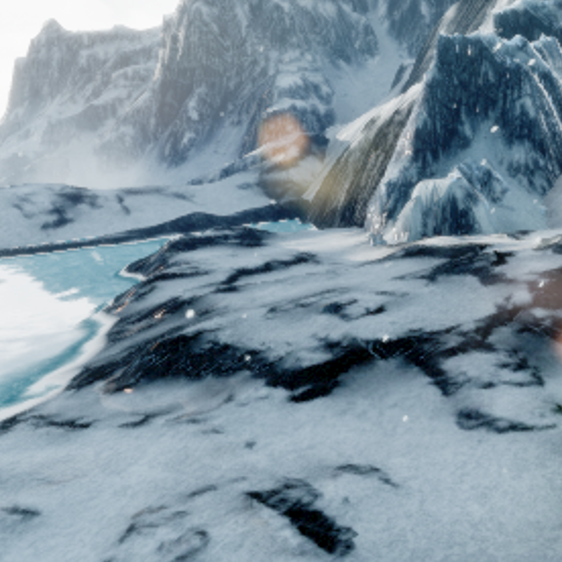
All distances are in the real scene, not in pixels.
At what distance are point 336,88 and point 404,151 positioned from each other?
128 feet

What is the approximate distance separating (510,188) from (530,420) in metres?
15.4

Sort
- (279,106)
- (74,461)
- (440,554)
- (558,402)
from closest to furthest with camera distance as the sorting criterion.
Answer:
1. (440,554)
2. (558,402)
3. (74,461)
4. (279,106)

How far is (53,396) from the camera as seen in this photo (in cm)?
1130

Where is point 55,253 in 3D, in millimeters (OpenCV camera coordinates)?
(-9412, -1372, 30990)

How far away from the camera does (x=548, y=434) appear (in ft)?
21.1

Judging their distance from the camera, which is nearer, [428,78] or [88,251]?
[428,78]

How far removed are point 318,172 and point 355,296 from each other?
34396 mm

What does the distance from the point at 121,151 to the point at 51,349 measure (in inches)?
2150

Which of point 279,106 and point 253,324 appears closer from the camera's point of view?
point 253,324

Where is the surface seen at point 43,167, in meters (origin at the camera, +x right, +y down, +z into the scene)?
(-21.89, -11.19, 67.65)

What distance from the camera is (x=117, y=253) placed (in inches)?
1197

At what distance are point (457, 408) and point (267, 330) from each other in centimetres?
400

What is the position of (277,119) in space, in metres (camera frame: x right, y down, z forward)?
(0.01, -13.53, 54.16)

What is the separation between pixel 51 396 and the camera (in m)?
11.4

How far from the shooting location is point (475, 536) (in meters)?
5.10

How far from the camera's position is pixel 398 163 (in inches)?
952

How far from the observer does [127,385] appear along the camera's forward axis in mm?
10429

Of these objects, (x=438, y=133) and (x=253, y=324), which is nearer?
(x=253, y=324)

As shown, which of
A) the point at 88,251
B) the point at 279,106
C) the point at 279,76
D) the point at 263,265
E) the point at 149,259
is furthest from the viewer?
the point at 279,76

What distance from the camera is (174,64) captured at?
224 feet

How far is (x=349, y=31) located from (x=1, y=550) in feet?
221

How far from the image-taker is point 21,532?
634 centimetres
